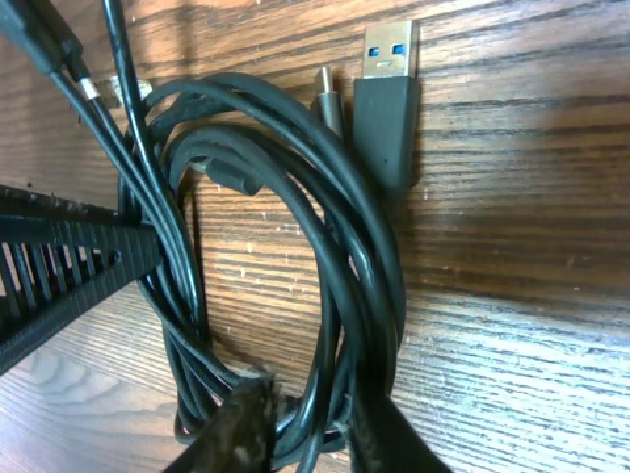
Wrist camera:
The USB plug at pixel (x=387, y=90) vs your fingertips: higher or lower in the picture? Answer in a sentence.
In the picture, the USB plug at pixel (x=387, y=90) appears higher than the fingertips.
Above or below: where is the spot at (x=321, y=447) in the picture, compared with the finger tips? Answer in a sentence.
The spot at (x=321, y=447) appears below the finger tips in the picture.
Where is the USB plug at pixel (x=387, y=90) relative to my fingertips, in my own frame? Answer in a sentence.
Expressed in the hand's own frame, the displacement to the USB plug at pixel (x=387, y=90) is 16 mm right, 60 mm up and 33 mm forward.
